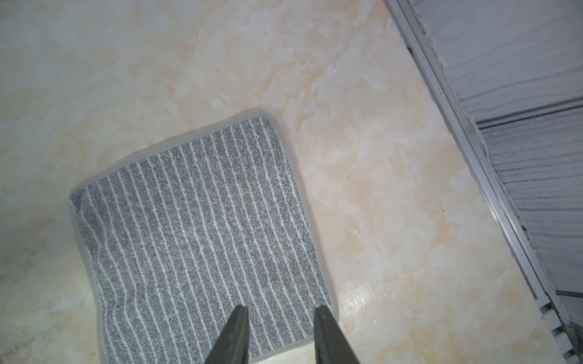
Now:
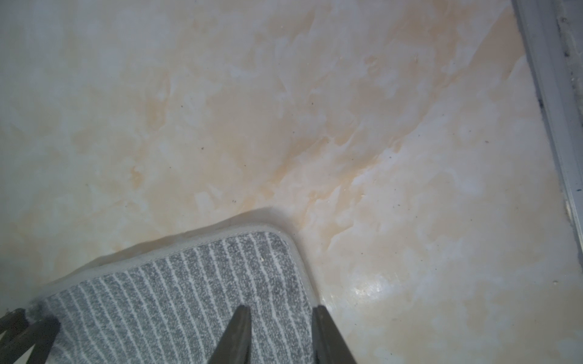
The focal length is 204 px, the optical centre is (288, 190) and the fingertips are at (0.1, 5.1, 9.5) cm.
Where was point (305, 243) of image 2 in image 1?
[285, 127]
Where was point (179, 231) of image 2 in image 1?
[199, 126]
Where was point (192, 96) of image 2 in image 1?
[212, 40]
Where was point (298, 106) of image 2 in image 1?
[276, 44]
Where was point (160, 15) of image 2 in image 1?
out of view
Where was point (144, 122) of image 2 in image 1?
[179, 56]
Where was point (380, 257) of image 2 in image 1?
[333, 133]
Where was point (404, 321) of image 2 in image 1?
[354, 178]
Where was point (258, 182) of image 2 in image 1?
[254, 89]
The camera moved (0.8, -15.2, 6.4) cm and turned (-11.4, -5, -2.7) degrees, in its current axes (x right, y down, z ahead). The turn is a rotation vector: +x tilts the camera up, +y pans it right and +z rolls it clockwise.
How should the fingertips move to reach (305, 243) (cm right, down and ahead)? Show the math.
Match in image 1: (285, 127)
Lens distortion: small
Without the rotation = (285, 127) rotated by (11.4, 5, 2.7) degrees = (308, 79)
Disparity in y = 79 - 243 = -164 px
Pixels from centre = 79 - 190 = -111 px
Depth = (focal length * move down - pixels from centre * move ahead) / disparity = (204 * (-15.2) - (-111) * 6.4) / (-164) = (-3100.8 - (-710.4)) / (-164) = -2390.4 / (-164) = 14.6 cm
Right of the camera: about 1.2 cm
Down from the camera: about 3.5 cm
From the fingertips = (right, down, depth) - fingertips = (1.2, 3.5, 14.6) - (0.1, 5.1, 9.5) = (1.1, -1.6, 5.1) cm
Between the fingers? no
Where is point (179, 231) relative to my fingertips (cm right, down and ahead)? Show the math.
Match in image 1: (199, 126)
Lens distortion: small
Without the rotation = (199, 126) rotated by (11.4, 5, 2.7) degrees = (217, 77)
Disparity in y = 77 - 231 = -154 px
Pixels from centre = 77 - 190 = -113 px
Depth = (focal length * move down - pixels from centre * move ahead) / disparity = (204 * (-15.2) - (-113) * 6.4) / (-154) = (-3100.8 - (-723.2)) / (-154) = -2377.6 / (-154) = 15.4 cm
Right of the camera: about -8.2 cm
Down from the camera: about 2.9 cm
From the fingertips = (right, down, depth) - fingertips = (-8.2, 2.9, 15.4) - (0.1, 5.1, 9.5) = (-8.3, -2.2, 5.9) cm
Between the fingers? no
